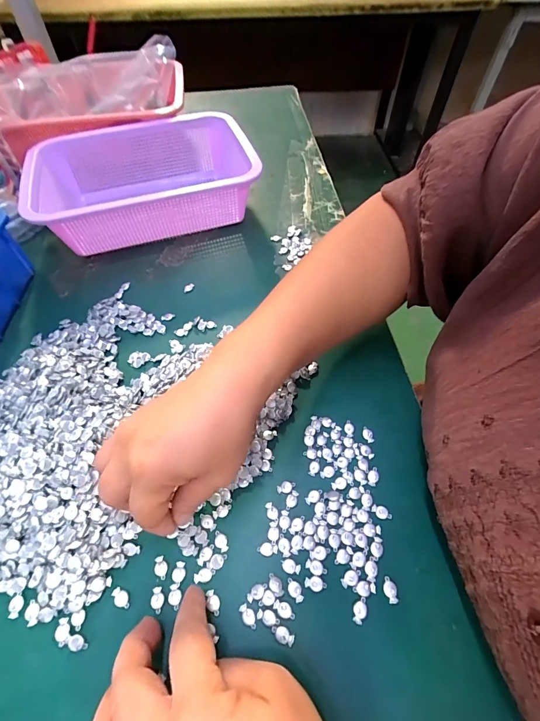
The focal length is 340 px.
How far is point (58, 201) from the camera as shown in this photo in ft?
1.407

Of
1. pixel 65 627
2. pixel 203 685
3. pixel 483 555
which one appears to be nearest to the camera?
pixel 203 685

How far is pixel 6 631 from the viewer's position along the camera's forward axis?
0.700 feet

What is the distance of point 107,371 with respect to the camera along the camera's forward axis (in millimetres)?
315

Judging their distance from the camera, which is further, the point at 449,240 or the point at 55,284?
the point at 55,284

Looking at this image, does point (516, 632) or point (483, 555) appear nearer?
point (516, 632)

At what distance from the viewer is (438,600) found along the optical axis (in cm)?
21.6

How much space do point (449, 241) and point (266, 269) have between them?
221 mm

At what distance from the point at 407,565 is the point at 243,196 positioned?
0.395 meters

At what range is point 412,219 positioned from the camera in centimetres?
24.4

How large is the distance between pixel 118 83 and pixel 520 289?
1.802 feet

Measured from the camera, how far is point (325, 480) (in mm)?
259

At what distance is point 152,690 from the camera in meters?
0.162

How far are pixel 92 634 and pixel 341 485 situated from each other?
0.620 feet

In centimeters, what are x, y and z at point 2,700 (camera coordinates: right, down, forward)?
(-15.7, 19.9, 19.8)

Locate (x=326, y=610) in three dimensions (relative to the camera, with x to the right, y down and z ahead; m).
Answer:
(0.036, 0.159, 0.214)

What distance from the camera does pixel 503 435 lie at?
0.573ft

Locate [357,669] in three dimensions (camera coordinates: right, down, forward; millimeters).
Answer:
(51, 181, 197)

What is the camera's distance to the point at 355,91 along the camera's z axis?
1.869 m

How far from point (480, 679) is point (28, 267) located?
530mm

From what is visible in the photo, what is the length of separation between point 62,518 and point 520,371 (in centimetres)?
29.8

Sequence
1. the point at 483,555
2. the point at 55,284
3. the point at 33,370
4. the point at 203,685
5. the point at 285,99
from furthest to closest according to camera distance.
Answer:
the point at 285,99 → the point at 55,284 → the point at 33,370 → the point at 483,555 → the point at 203,685

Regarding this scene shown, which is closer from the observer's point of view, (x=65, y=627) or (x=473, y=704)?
(x=473, y=704)
